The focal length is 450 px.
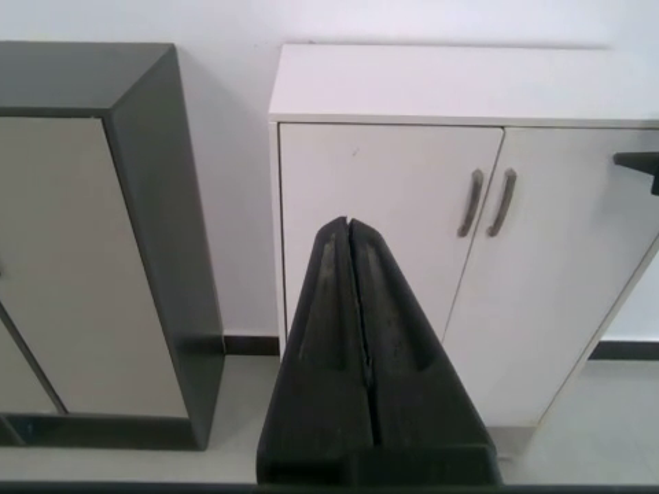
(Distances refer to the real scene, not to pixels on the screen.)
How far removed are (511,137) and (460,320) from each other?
294 mm

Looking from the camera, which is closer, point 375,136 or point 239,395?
point 375,136

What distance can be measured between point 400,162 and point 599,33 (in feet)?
1.404

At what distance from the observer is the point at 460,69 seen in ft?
1.994

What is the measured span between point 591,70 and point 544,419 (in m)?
0.603

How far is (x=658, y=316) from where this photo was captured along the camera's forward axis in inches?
42.38

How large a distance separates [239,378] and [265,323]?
148 millimetres

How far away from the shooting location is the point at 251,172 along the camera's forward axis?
2.661 feet

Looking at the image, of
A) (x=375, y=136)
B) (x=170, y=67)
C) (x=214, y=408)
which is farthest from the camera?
(x=214, y=408)

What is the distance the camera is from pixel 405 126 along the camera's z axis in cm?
49.6

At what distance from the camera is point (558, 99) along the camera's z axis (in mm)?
538

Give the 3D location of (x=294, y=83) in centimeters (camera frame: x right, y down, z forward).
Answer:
(-4.3, -20.1, 54.9)

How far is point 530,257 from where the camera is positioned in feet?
2.015

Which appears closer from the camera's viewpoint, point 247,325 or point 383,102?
point 383,102

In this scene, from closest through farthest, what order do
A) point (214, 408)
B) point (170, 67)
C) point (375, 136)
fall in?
point (375, 136) < point (170, 67) < point (214, 408)

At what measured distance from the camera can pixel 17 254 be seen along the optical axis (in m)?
0.590

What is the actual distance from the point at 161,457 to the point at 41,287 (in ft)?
1.554

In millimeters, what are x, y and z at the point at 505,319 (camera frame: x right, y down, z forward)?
(268, 110, 688)

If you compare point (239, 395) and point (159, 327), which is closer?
point (159, 327)

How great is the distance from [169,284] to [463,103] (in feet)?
1.594

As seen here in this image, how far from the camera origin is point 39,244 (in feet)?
1.906

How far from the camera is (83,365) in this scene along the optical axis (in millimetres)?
730

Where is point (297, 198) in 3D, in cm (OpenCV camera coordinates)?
(-3.9, -5.8, 53.6)
